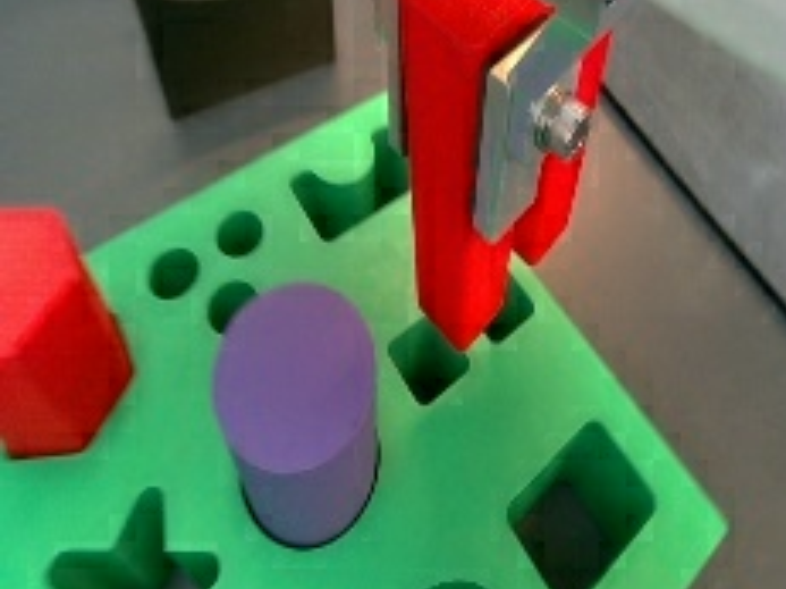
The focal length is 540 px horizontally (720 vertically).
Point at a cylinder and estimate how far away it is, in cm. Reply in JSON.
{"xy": [294, 372], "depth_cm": 16.3}
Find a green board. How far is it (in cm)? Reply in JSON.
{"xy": [478, 447], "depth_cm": 20.9}
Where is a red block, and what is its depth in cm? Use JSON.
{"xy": [66, 365], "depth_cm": 17.9}
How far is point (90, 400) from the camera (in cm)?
19.4
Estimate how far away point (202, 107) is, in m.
0.360
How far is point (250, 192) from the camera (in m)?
0.262
